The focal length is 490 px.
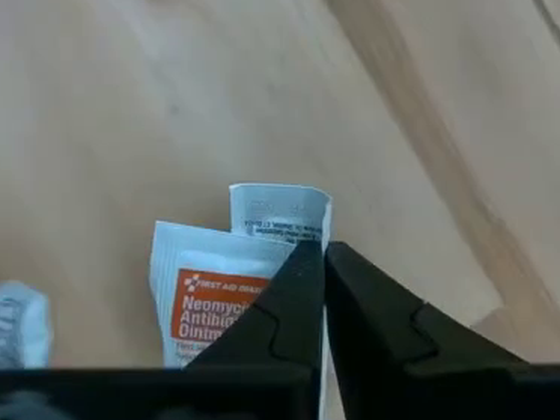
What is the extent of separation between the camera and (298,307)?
2.89 inches

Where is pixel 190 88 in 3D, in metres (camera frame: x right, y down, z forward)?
(-0.021, -0.029, 0.116)

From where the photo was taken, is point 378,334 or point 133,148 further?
point 133,148

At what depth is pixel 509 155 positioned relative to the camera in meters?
0.12

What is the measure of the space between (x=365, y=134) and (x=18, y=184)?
0.08 metres

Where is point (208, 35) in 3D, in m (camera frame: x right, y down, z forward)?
(-0.017, -0.042, 0.115)

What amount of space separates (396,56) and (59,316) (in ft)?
0.33

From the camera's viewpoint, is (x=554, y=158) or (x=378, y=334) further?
(x=554, y=158)

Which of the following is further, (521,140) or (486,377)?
(521,140)

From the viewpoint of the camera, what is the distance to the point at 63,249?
4.65 inches

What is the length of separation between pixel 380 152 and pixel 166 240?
0.05 m

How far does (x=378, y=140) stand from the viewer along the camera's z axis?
0.12 metres

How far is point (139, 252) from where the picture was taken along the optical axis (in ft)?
0.39

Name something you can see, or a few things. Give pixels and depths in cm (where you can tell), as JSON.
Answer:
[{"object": "thin white packet", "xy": [282, 211], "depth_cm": 11.5}, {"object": "orange band", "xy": [202, 310]}]

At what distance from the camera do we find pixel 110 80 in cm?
11.6

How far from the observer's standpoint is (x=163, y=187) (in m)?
0.12

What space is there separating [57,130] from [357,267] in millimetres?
78

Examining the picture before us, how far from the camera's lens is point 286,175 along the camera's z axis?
117mm
